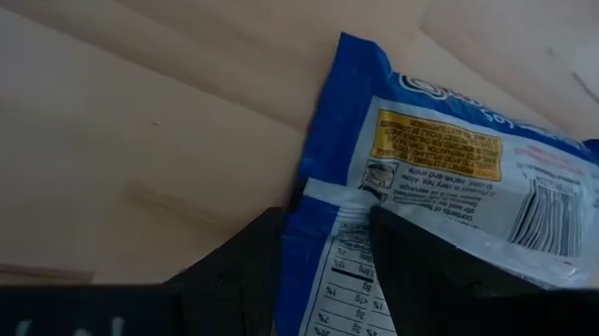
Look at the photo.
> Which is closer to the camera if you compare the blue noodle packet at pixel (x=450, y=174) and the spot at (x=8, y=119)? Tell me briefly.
The spot at (x=8, y=119), it seems.
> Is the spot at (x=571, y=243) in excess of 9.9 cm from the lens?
Yes
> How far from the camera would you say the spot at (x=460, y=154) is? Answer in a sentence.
I'd estimate 10.8 cm.
